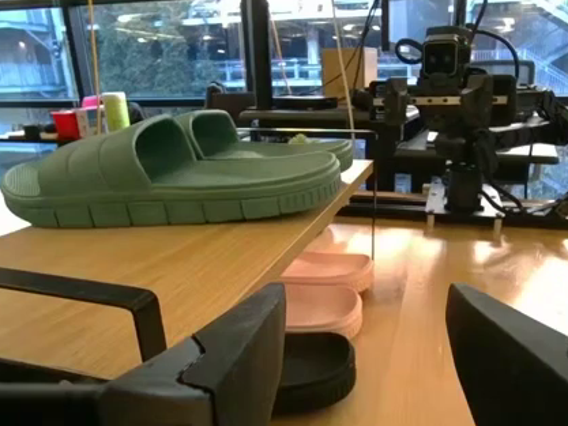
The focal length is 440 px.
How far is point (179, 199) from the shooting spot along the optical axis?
0.33 meters

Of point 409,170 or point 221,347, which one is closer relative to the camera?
point 221,347

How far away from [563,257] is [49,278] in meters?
0.63

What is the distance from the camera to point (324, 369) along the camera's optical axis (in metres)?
0.36

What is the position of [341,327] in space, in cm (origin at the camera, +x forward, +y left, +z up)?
(41.9, -5.6, -11.0)

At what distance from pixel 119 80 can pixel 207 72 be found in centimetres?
74.4

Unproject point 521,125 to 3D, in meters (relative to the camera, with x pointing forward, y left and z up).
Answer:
(0.747, -0.422, 0.156)

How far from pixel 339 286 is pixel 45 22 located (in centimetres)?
402.2

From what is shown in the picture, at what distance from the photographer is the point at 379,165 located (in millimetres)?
1117

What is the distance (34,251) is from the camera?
0.985 ft

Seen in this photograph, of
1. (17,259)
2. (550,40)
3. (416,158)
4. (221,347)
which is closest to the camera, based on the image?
(221,347)

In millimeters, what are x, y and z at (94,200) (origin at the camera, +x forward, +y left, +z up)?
(330, 134, 8)

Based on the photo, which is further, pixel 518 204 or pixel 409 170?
pixel 409 170

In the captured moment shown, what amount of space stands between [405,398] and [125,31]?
371.1 cm

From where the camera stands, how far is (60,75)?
3751 millimetres

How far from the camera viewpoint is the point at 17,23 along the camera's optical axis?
372.4 cm

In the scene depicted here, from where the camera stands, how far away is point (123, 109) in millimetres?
2589

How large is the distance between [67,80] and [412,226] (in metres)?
3.75

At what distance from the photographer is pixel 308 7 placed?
2.98m

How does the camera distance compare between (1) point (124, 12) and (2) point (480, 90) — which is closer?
(2) point (480, 90)

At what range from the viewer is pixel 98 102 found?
8.210 feet

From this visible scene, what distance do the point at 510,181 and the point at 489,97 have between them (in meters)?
0.53

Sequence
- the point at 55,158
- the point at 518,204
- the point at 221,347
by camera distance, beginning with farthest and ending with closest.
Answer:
the point at 518,204, the point at 55,158, the point at 221,347
